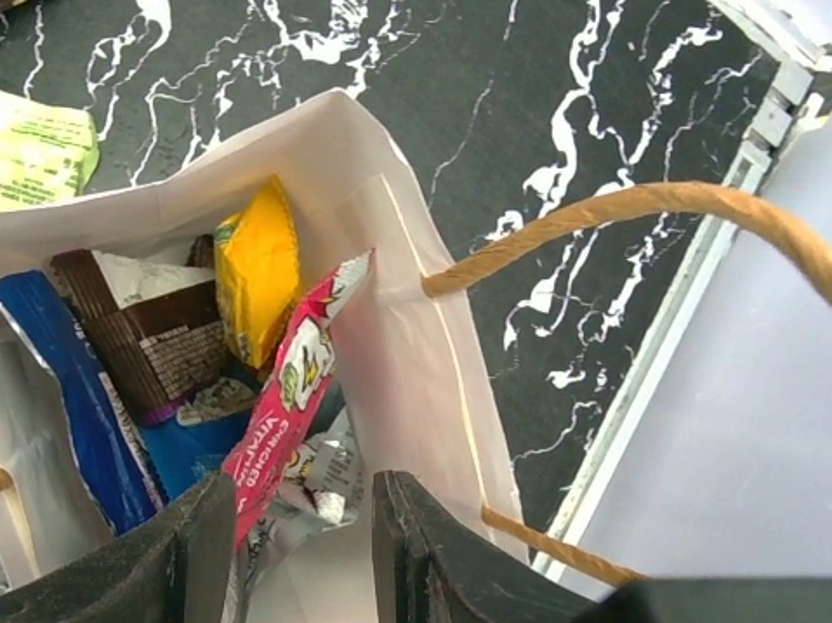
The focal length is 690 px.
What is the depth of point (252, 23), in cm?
32.3
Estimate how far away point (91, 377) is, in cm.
16.2
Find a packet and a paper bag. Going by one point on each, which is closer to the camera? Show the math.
Packet: at (257, 238), depth ~ 20.5 cm
Paper bag: at (419, 356), depth ~ 17.4 cm
Compare the depths: 17.4 < 20.5
Closer: paper bag
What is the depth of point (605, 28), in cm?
37.0
